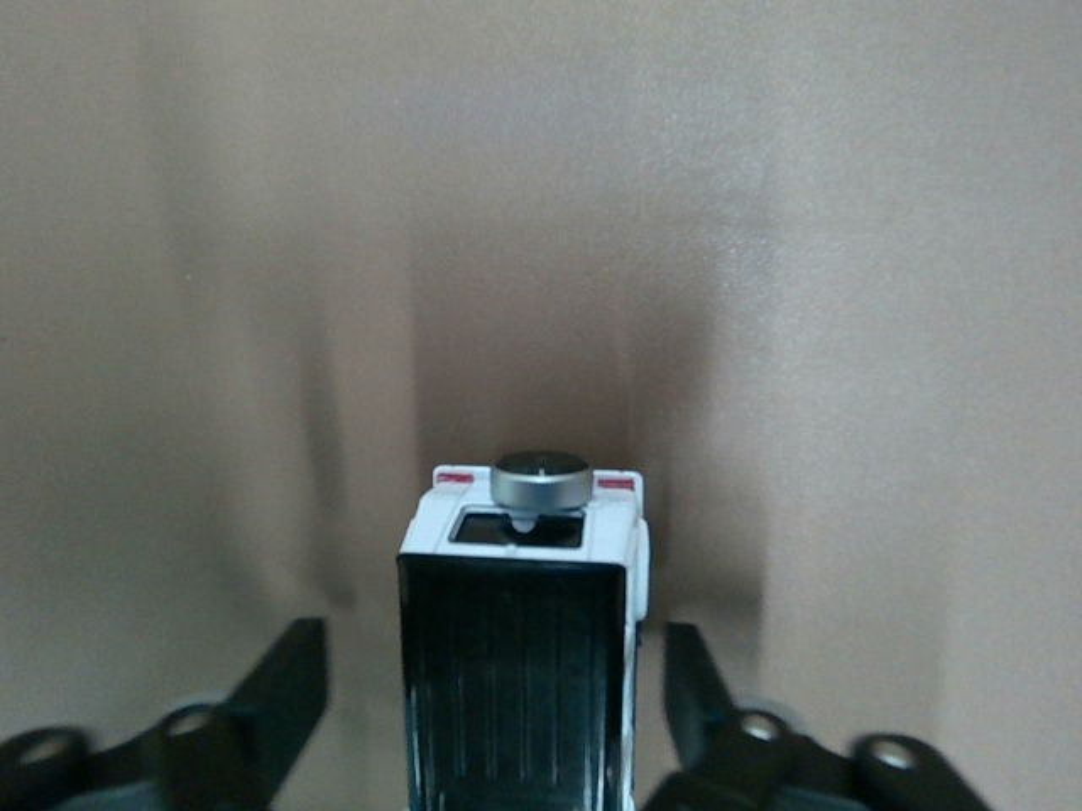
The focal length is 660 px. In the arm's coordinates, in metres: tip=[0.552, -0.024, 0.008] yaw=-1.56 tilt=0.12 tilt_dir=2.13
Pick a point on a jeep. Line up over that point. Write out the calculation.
Jeep: pixel (519, 651)
Going straight down, the gripper lands at: (502, 646)
Gap right in the picture ≈ 0.009 m
Gap up in the picture ≈ 0.021 m
Picture right, in the arm's axes = (cos(yaw), sin(yaw)) = (cos(-1.56), sin(-1.56)) = (0.011, -1.000)
Picture up, in the arm's axes = (-sin(yaw), cos(yaw)) = (1.000, 0.011)
Move = gap right * picture right + gap up * picture up = 0.009 * (0.011, -1.000) + 0.021 * (1.000, 0.011) = (0.021, -0.009) m
Target = tip + move = (0.552, -0.024) + (0.021, -0.009) = (0.573, -0.033) m
Distance to move = sqrt(0.021^2 + (-0.009)^2) = 0.023 m
Lined up before the move (within 0.02 m)? 0.023 >= 0.02, so no
